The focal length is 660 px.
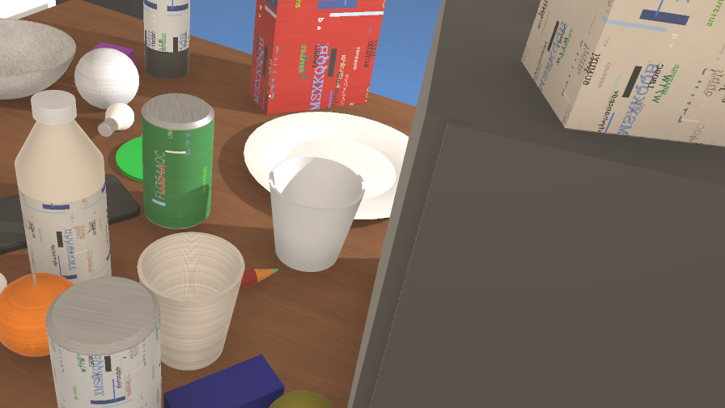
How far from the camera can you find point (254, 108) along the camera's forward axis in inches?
35.22

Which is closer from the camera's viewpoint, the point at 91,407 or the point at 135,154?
the point at 91,407

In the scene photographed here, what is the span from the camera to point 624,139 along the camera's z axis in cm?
25.3

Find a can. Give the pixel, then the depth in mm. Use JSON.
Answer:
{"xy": [177, 159], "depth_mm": 615}

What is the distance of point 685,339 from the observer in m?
0.277

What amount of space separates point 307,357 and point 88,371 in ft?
0.679

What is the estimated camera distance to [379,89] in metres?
2.774

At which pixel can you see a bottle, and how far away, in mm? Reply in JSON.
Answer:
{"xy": [63, 193], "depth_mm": 502}

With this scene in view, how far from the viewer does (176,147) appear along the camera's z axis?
1.991 ft

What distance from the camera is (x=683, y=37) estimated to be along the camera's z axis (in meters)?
0.233

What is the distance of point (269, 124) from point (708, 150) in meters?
0.640

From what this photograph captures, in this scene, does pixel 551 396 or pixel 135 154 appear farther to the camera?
pixel 135 154

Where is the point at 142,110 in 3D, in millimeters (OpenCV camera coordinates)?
(-202, -86, 610)

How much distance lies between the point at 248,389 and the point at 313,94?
1.693 feet

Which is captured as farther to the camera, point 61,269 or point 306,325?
point 306,325

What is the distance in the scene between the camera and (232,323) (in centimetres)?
57.8

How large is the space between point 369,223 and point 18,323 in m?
0.363

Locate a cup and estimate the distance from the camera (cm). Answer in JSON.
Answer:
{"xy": [192, 278], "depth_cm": 54.9}

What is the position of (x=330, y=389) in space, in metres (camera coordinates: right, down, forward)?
(-0.026, 0.150, 0.538)

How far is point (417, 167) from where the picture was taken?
10.05 inches
